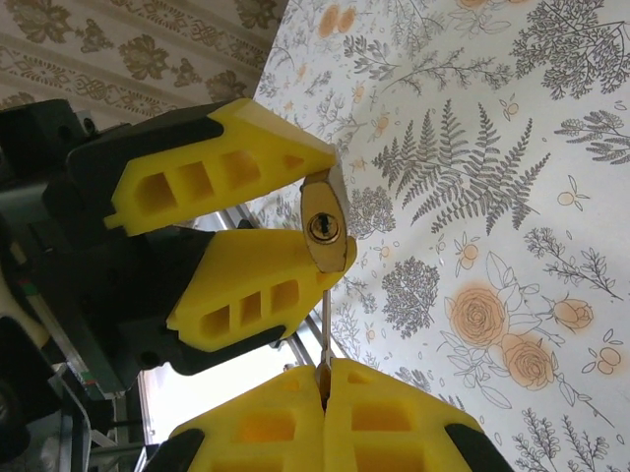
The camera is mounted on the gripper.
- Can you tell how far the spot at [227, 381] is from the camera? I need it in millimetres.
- 537 mm
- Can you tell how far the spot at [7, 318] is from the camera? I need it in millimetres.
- 85 mm
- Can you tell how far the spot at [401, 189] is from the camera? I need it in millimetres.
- 327 mm
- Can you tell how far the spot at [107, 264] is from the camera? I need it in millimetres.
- 123 mm
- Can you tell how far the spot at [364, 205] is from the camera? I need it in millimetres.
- 362 mm
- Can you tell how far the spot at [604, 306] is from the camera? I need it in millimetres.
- 198 mm
